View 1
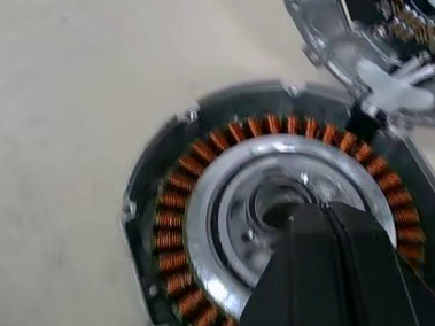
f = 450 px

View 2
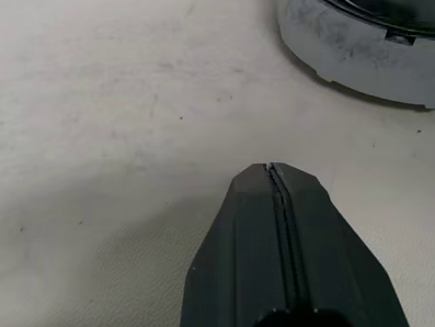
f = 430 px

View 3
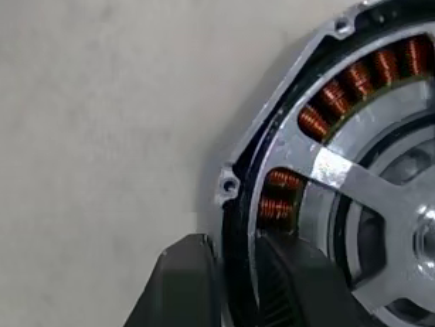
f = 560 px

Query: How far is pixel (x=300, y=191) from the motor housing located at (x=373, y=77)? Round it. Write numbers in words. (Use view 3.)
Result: one inch
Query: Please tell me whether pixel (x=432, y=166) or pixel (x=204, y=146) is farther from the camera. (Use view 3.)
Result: pixel (x=204, y=146)
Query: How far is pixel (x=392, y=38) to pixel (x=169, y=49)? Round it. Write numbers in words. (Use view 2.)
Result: three inches
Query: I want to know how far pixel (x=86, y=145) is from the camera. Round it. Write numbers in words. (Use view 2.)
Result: five inches
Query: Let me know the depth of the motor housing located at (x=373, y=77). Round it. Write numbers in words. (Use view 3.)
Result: four inches
